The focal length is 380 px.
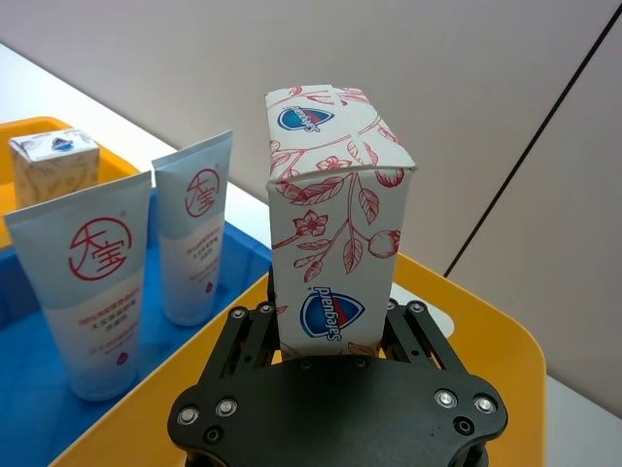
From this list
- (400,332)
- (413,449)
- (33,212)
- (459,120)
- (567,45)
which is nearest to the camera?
(413,449)

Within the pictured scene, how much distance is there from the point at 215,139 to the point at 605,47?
28.8cm

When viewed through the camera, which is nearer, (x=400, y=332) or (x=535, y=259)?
(x=400, y=332)

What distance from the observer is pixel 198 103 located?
0.502m

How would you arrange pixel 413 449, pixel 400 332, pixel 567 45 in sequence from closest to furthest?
pixel 413 449 → pixel 400 332 → pixel 567 45

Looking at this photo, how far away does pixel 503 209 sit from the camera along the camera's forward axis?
362 mm

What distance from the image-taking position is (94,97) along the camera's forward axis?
0.617 meters

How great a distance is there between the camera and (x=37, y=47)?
64.2 centimetres

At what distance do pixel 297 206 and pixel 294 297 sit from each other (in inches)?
1.33

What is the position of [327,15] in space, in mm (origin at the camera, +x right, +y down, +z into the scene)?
(13, -205, 359)

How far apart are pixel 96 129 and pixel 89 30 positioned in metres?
0.145

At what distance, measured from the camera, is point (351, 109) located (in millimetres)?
128

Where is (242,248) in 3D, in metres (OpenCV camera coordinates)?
(-0.063, 0.015, 0.343)

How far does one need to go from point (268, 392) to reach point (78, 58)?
0.687m

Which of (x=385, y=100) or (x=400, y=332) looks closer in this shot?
(x=400, y=332)

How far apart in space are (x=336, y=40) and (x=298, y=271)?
0.318 meters

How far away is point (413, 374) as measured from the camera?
112mm

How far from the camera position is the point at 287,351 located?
5.29 inches

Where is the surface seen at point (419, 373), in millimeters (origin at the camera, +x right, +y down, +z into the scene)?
(32, 42, 113)

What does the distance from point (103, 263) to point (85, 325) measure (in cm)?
4.1

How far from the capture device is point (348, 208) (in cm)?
10.1

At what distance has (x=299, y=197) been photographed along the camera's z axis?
0.098 metres

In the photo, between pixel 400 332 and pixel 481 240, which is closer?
pixel 400 332
